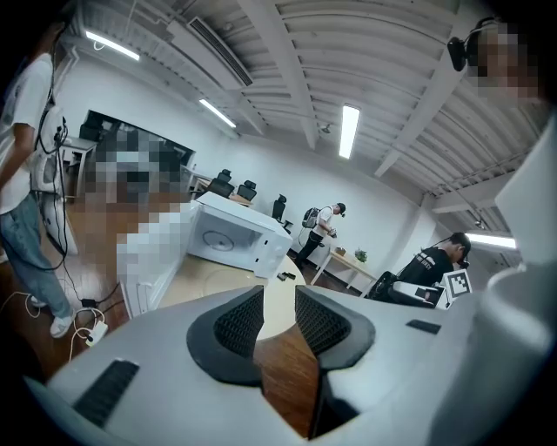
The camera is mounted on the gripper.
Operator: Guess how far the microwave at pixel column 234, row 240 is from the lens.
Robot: Approximately 76.9 centimetres.
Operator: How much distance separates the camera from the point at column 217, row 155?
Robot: Approximately 430.3 centimetres.
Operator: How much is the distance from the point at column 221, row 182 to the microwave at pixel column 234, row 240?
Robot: Approximately 181.5 centimetres.
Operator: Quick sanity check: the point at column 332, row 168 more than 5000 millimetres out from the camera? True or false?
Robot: False.
